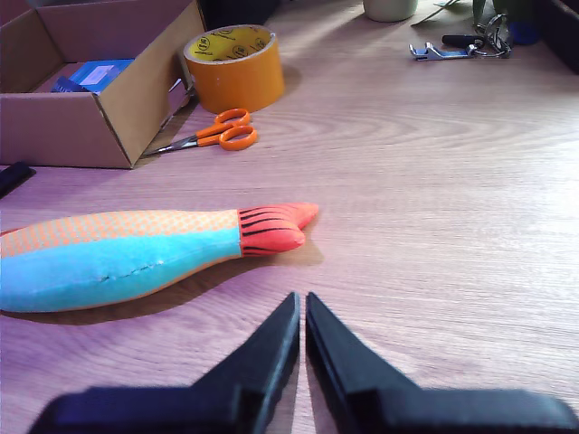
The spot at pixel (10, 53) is 1.7 in above the table.
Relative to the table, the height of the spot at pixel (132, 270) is 1.5 in.
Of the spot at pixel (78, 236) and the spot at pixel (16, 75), the spot at pixel (78, 236) is higher.
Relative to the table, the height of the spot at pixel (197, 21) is 1.8 in.
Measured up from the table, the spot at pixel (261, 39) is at 1.4 in.
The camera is 7.8 in above the table.
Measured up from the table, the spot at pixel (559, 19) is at 1.0 in.
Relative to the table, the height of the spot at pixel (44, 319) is 0.0 in.
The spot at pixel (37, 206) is 0.0 in above the table.
